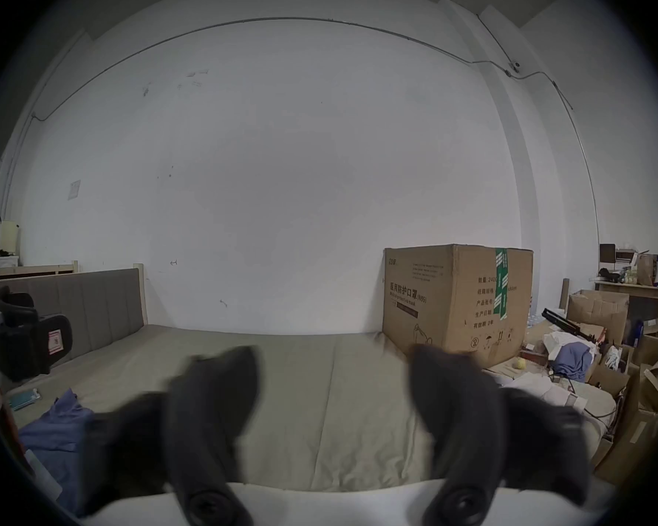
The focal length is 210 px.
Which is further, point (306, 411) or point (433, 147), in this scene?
point (433, 147)

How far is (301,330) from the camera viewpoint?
1147mm

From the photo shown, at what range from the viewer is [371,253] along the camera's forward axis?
1.194 m

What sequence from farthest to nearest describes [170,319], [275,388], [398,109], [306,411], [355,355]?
[398,109] → [170,319] → [355,355] → [275,388] → [306,411]

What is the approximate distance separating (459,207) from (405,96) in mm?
924

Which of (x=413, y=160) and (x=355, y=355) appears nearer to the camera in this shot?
(x=355, y=355)

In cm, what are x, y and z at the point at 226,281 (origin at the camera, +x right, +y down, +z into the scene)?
(-57.3, 10.5, 108.4)

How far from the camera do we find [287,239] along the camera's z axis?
1.127 metres

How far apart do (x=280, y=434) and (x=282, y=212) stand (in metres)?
1.014

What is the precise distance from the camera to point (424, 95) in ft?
3.912

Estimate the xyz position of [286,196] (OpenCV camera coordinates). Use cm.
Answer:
(-23.7, -36.7, 111.7)

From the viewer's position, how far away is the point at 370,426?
1.433 ft

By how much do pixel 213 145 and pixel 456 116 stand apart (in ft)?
6.017

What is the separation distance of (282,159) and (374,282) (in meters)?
0.896

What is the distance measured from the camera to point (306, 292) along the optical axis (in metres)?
1.149

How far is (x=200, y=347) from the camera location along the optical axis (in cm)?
82.5

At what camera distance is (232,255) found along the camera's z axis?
108.6 centimetres

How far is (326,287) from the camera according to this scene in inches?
45.82

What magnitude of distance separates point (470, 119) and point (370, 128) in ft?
3.365

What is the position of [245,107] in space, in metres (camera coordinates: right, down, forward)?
(-0.548, -1.002, 1.047)

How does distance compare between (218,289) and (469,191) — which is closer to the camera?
(218,289)

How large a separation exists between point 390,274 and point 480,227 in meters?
0.866

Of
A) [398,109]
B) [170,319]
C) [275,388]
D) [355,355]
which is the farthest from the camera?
[398,109]
